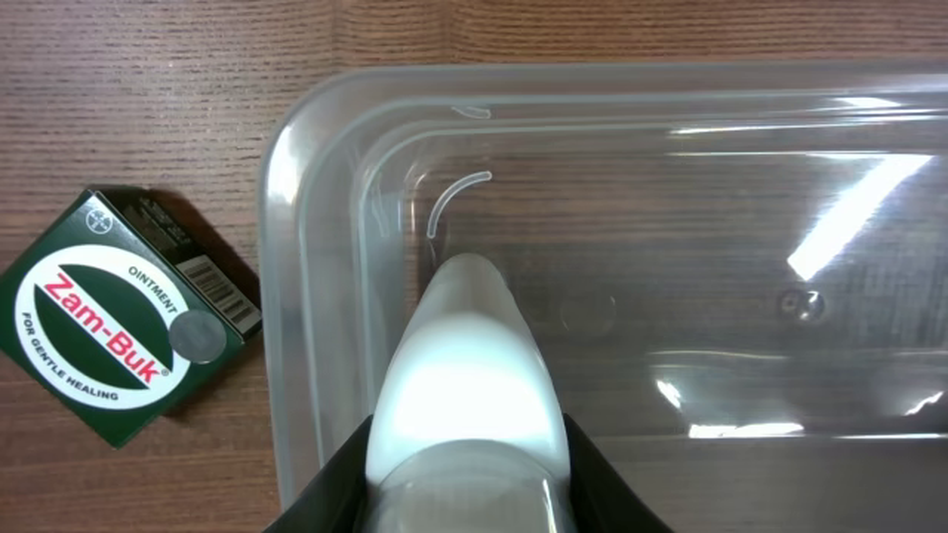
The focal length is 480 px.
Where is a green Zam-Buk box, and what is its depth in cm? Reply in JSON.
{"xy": [126, 314], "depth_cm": 15.2}
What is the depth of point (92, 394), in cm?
15.8
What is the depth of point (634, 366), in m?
0.185
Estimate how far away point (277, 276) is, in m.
0.170
